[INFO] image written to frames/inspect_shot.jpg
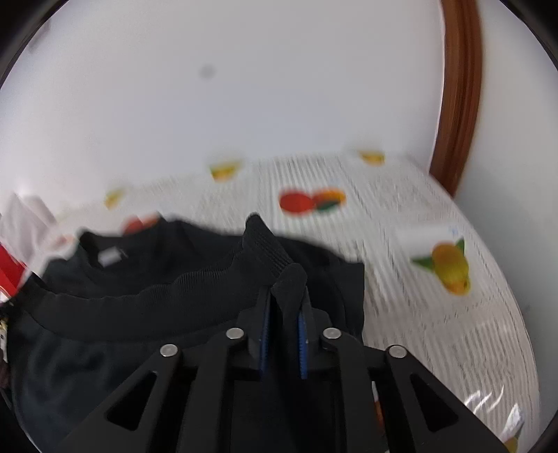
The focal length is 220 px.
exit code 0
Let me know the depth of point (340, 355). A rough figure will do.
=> 6 cm
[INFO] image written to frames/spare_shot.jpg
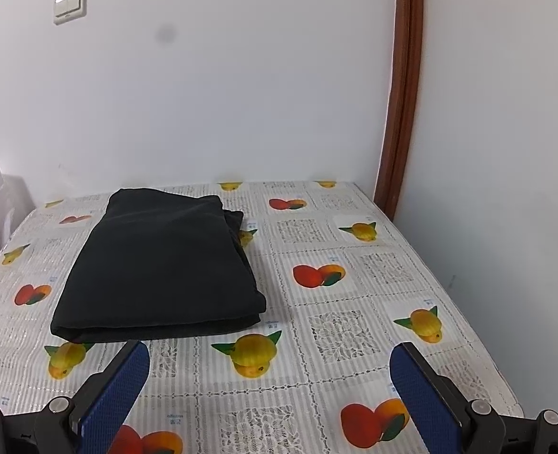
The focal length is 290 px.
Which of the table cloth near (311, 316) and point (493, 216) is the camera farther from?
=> point (493, 216)
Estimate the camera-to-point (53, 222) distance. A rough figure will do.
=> 54 cm
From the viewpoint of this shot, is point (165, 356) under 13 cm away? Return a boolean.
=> false
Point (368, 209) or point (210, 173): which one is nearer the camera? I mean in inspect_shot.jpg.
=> point (368, 209)
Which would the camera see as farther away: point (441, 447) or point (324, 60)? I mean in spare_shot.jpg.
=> point (324, 60)
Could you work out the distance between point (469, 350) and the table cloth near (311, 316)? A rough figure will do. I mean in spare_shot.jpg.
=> 24 cm
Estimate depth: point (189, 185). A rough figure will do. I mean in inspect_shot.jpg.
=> 30 cm
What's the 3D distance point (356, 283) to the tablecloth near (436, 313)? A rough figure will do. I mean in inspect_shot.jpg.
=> 8 cm
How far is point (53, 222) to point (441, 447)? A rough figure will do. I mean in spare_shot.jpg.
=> 76 cm
